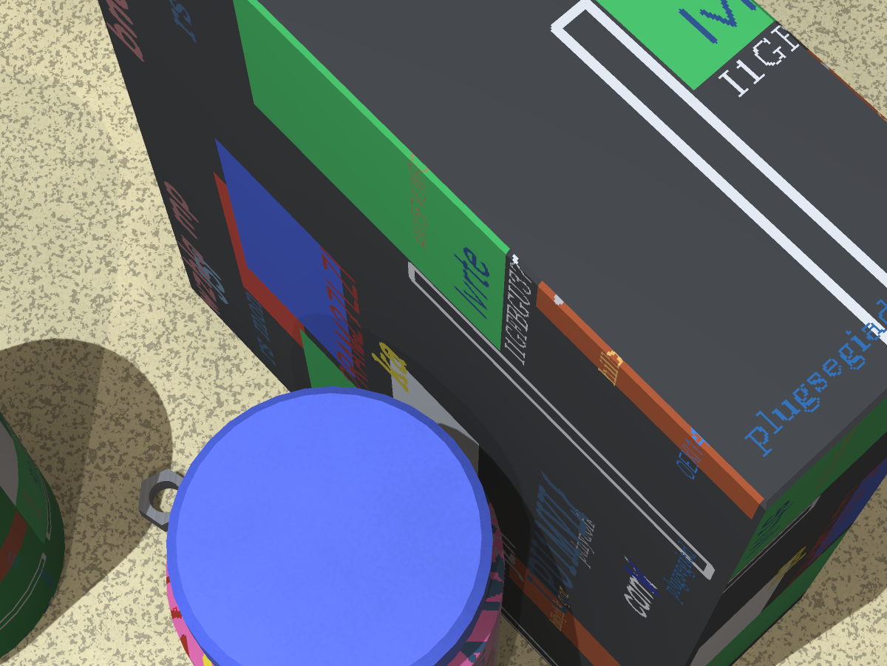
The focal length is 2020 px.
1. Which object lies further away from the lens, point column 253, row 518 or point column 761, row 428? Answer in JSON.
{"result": "point column 253, row 518"}
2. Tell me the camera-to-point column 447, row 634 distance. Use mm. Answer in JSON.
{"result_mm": 348}
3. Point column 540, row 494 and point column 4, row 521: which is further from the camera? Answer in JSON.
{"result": "point column 4, row 521"}
